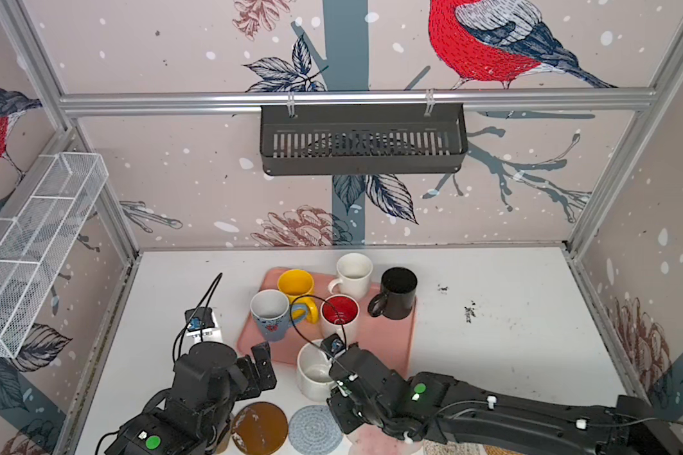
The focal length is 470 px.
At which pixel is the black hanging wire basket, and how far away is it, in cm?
(296, 141), 96.3 cm
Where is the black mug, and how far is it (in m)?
(396, 298), 1.043 m
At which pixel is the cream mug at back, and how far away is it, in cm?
(354, 270), 109.7 cm
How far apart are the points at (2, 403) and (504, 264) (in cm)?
112.4
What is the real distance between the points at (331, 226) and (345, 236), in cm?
5.0
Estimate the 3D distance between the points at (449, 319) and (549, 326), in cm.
22.8
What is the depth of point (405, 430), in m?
0.580
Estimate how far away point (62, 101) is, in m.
0.931
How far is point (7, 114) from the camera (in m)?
0.834
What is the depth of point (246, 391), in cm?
66.7
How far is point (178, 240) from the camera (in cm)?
125.8
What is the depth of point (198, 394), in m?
0.524
